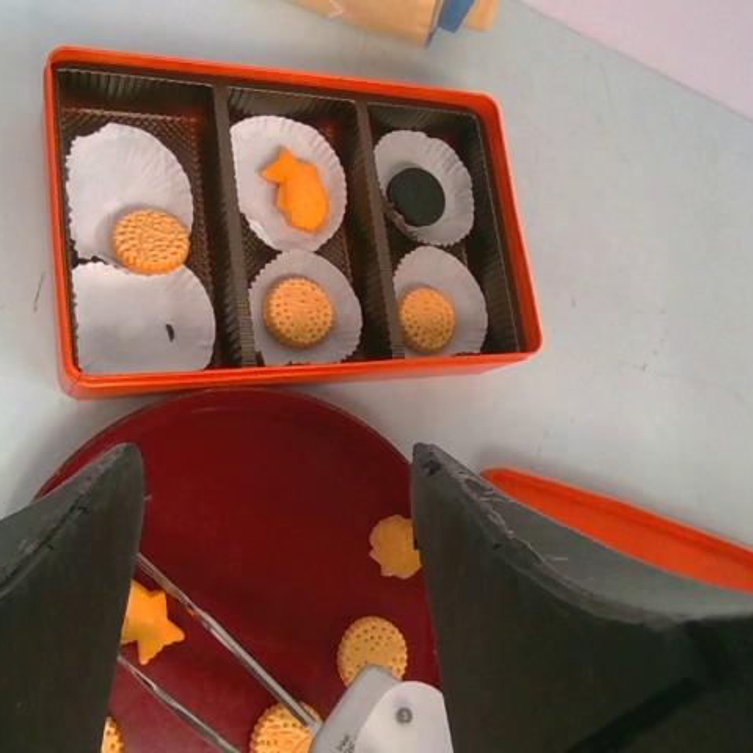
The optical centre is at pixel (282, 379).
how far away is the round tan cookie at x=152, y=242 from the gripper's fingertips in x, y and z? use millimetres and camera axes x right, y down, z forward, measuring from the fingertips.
(-80, -103, 272)
